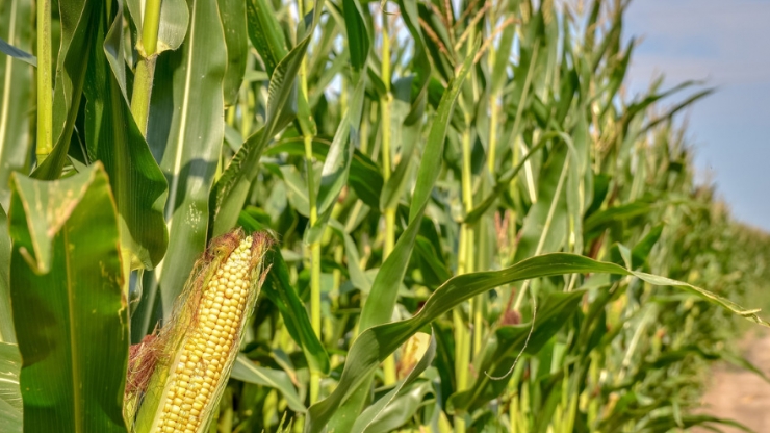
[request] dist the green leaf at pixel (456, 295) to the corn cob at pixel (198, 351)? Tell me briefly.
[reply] Somewhere around 20.5 centimeters.
